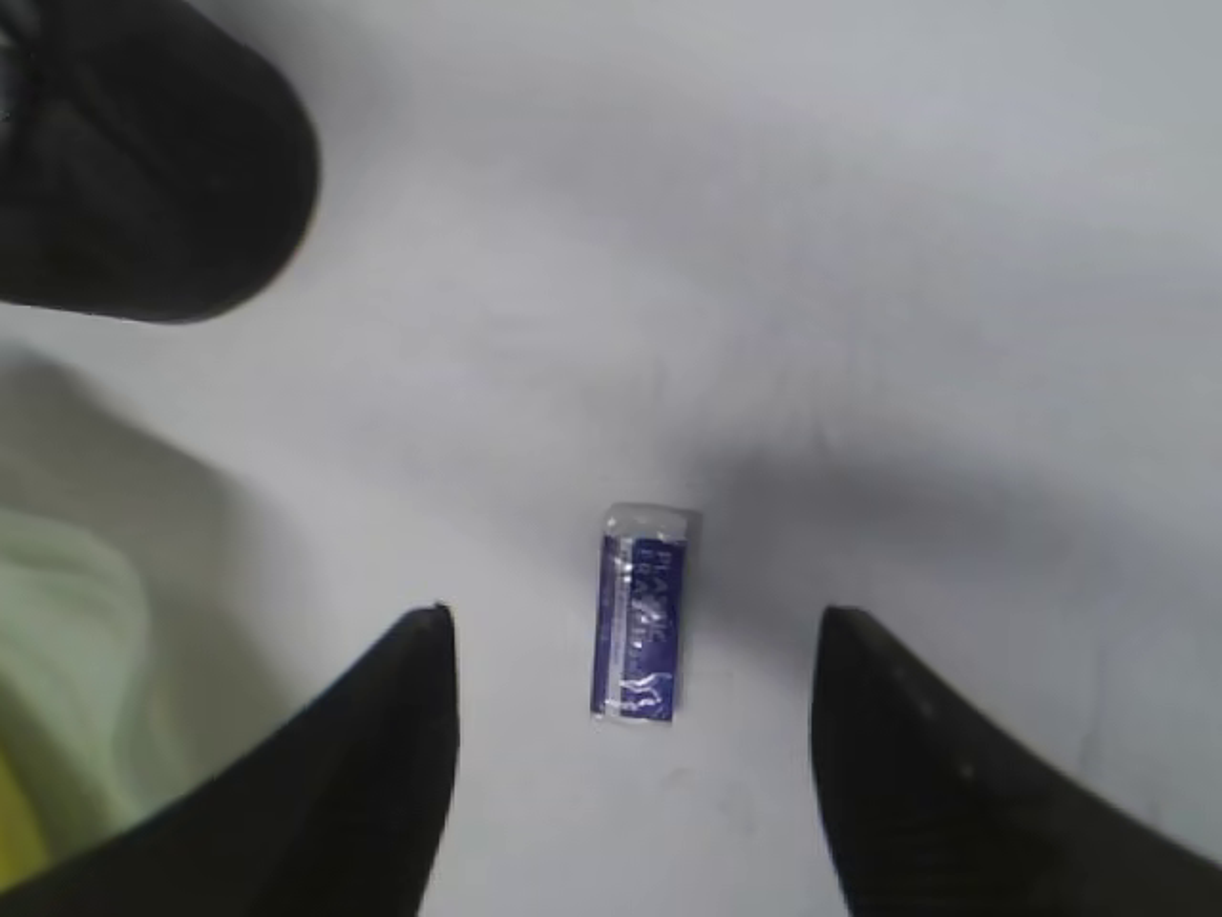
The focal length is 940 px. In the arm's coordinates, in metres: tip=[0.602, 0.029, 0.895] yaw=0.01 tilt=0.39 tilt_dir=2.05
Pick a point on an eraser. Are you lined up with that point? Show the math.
Eraser: pixel (644, 614)
Where the gripper would land: (712, 551)
Error right in the image ≈ -0.015 m
Error up in the image ≈ -0.015 m
Image right, in the arm's axes = (cos(yaw), sin(yaw)) = (cos(0.01), sin(0.01)) = (1.000, 0.010)
Image up, in the arm's axes = (-sin(yaw), cos(yaw)) = (-0.010, 1.000)
Move = error right × image right + error up × image up = -0.015 × (1.000, 0.010) + (-0.015) × (-0.010, 1.000) = (-0.015, -0.015) m
Goal = tip + move = (0.602, 0.029) + (-0.015, -0.015) = (0.587, 0.014) m
Distance to move = √((-0.015)² + (-0.015)²) = 0.021 m
Lined up (within 0.02 m)? 0.021 ≥ 0.02, so no
